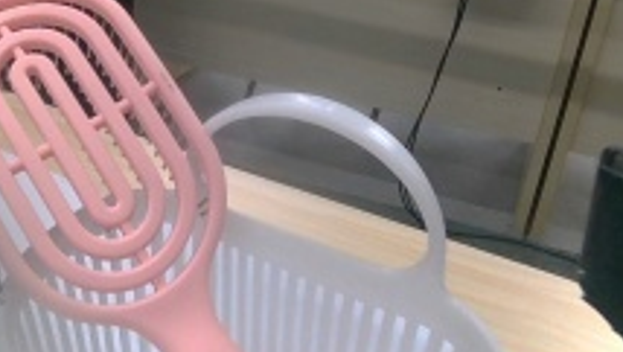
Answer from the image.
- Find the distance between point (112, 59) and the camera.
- roughly 19.4 cm
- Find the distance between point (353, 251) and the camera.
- roughly 39.9 cm
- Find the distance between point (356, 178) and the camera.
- roughly 162.8 cm
